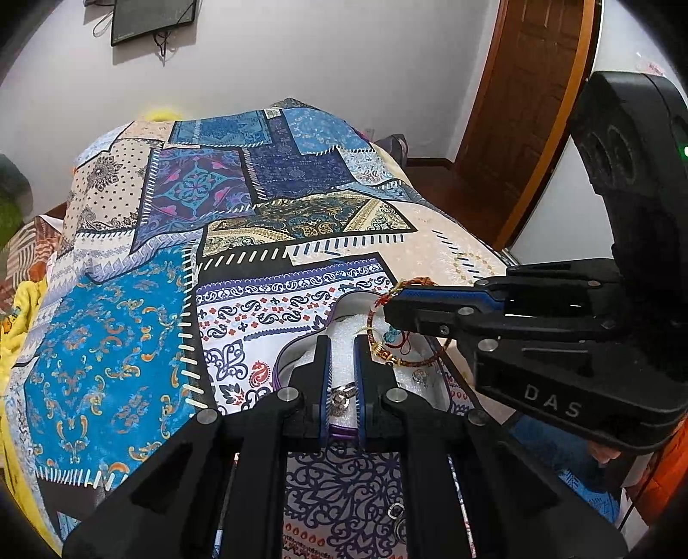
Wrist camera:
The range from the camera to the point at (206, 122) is 549mm.
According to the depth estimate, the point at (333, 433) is 113mm from the camera.
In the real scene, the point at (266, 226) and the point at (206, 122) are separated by 548mm, point to point.
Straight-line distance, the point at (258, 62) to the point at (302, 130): 801mm.
